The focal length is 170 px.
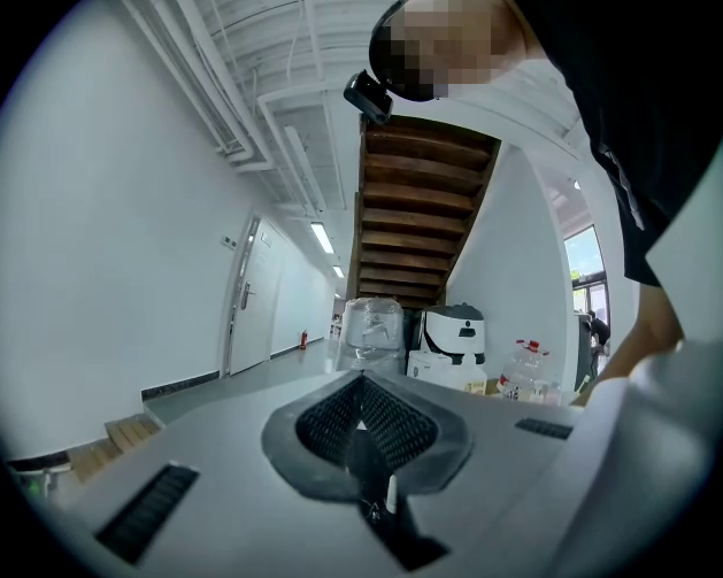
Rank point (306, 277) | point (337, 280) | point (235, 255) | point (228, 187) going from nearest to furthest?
1. point (228, 187)
2. point (235, 255)
3. point (306, 277)
4. point (337, 280)

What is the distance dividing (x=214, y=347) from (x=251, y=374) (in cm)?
63.1

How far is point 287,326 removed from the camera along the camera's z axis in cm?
311.7

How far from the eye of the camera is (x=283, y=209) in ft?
7.557

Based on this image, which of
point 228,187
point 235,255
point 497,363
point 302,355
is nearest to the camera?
point 497,363

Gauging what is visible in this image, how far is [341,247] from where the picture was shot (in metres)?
3.850

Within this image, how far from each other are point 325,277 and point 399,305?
11.985ft

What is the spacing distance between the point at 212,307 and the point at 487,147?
305.1 centimetres

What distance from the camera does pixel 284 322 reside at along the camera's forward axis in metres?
2.949

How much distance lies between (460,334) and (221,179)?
8.495 feet

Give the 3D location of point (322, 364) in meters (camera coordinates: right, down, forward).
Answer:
(-0.702, 1.370, 2.941)

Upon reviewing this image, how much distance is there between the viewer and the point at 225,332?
5.329 ft

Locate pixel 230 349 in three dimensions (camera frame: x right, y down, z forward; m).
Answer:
(-1.485, 0.696, 1.637)

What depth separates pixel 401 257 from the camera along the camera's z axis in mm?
2107

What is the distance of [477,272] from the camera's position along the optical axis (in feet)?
5.245

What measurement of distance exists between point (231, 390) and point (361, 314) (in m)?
1.537

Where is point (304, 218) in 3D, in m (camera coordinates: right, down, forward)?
(-0.874, -1.069, 2.460)

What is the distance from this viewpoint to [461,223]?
1.684m

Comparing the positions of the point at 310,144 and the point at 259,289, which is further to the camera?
the point at 259,289

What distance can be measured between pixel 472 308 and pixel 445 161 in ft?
4.524

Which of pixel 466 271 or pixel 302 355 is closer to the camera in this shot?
pixel 466 271

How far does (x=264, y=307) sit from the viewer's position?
231.0 centimetres
